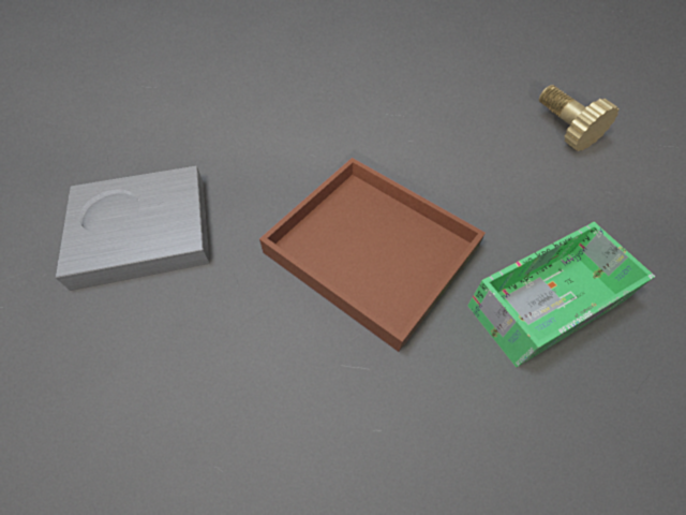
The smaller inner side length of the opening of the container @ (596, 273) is 3.8 centimetres.
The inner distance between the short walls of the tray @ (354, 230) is 10.1 centimetres.
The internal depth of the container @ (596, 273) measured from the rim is 2.8 centimetres.
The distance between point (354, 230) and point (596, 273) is 15.5 centimetres.
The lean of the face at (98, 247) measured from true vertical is 90 deg.
